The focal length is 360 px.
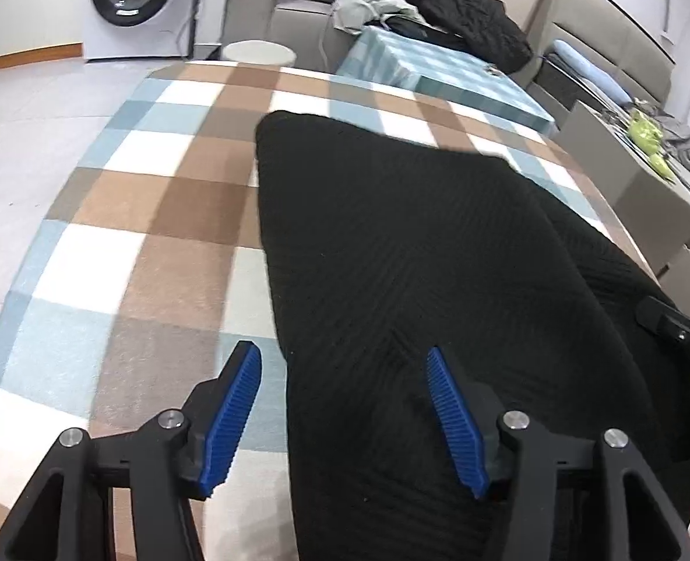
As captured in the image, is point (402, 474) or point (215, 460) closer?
point (215, 460)

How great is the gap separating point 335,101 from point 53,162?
107.3 centimetres

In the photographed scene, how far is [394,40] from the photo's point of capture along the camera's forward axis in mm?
1163

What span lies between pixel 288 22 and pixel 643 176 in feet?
4.760

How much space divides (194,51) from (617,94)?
326.3cm

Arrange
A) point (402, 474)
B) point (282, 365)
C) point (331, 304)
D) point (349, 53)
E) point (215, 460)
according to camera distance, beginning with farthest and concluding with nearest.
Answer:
point (349, 53)
point (282, 365)
point (331, 304)
point (402, 474)
point (215, 460)

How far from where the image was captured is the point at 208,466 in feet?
0.218

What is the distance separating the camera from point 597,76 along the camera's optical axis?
2108mm

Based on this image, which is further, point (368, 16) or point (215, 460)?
point (368, 16)

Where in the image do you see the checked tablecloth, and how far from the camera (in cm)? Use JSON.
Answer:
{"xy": [150, 269], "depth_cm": 21.2}

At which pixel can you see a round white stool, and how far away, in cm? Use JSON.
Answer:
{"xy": [260, 52], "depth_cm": 118.9}

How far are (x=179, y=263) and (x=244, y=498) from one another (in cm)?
15.1

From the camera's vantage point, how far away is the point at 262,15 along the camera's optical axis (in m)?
1.211

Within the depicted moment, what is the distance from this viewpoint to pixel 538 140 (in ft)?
1.817

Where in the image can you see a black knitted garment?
(412, 252)

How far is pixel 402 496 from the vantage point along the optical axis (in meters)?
0.127

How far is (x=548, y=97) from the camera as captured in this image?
2.239 m

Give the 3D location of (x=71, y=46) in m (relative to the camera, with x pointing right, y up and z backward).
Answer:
(-1.526, 1.273, -1.241)

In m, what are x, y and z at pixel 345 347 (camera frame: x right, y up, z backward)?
(0.000, -0.029, -0.158)

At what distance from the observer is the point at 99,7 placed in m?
1.038
